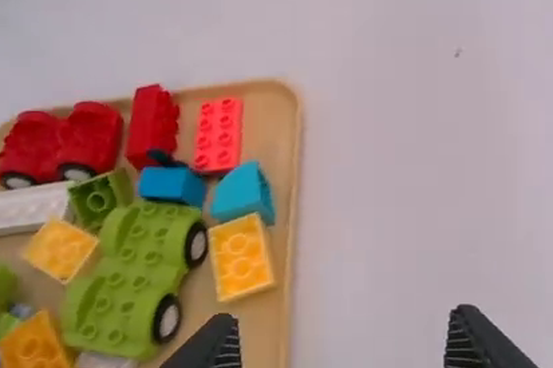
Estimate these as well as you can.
the long white block at (x=10, y=213) left-right relation to gripper ... Left
end effector approach distance the flatter red block at (x=218, y=133) ... 276 millimeters
Euclidean distance to the yellow-orange block at (x=243, y=257) from fingertips ... 222 millimeters
the flatter red block at (x=218, y=133) lateral offset from the fingertips ... Left 90 millimeters
the upright-looking red block at (x=153, y=122) left/right of gripper ... Left
TCP to the long white block at (x=10, y=213) along tool axis ... 243 millimeters
